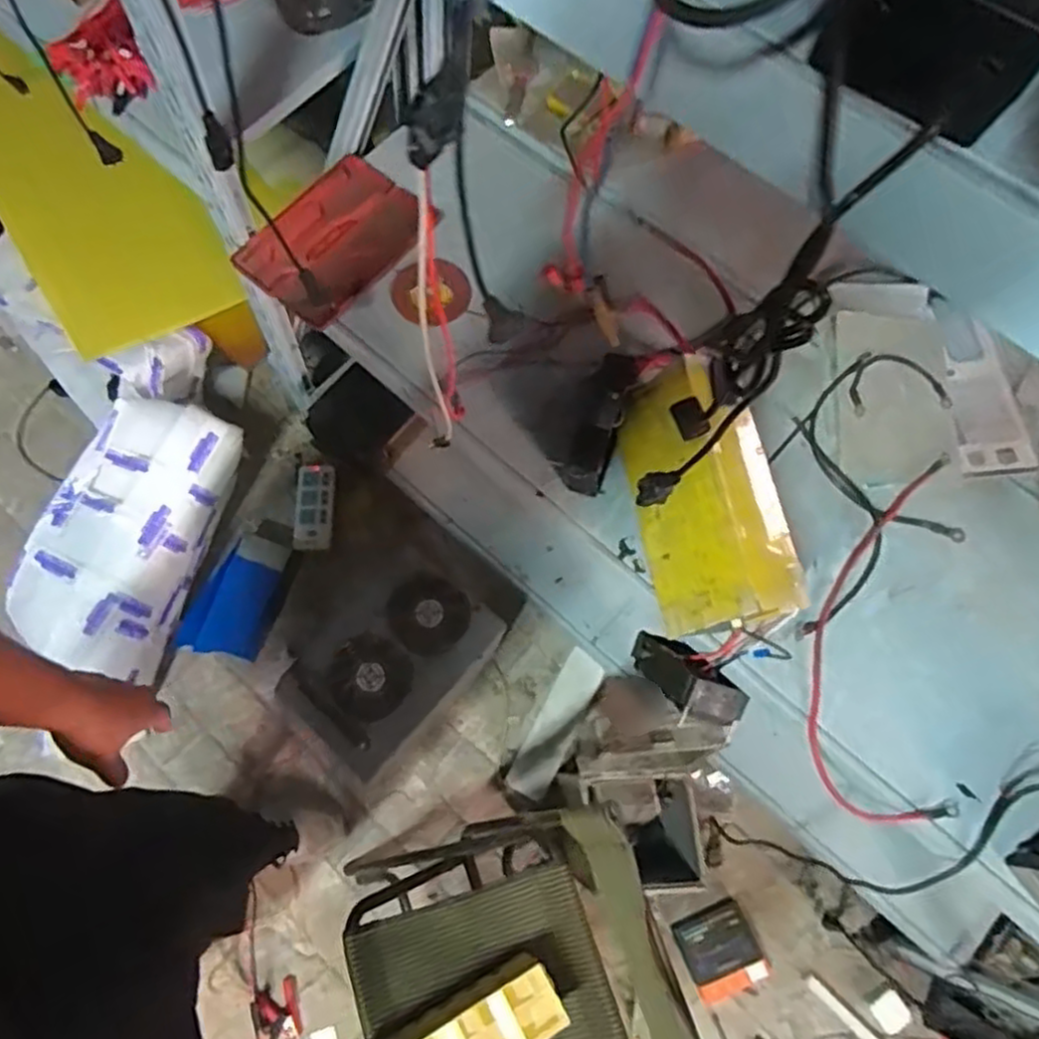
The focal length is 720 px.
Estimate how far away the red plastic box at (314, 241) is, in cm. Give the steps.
Edges: (271, 298), (400, 186)
Actual size ≈ 23.2 cm
Size in the image = √((400 - 271)² + (298 - 186)²) = 171 px
Distance = focal length · actual size / size in the image = 720 · 23.2 / 171 = 97.7 cm
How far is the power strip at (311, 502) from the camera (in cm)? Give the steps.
Edges: (316, 462), (311, 552)
Actual size ≈ 18.6 cm
Size in the image = √((316 - 311)² + (552 - 462)²) = 90 px
Distance = focal length · actual size / size in the image = 720 · 18.6 / 90 = 148.8 cm
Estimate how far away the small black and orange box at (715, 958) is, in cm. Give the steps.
Edges: (703, 907), (741, 994)
Actual size ≈ 16.0 cm
Size in the image = √((741 - 703)² + (994 - 907)²) = 95 px
Distance = focal length · actual size / size in the image = 720 · 16.0 / 95 = 121.3 cm
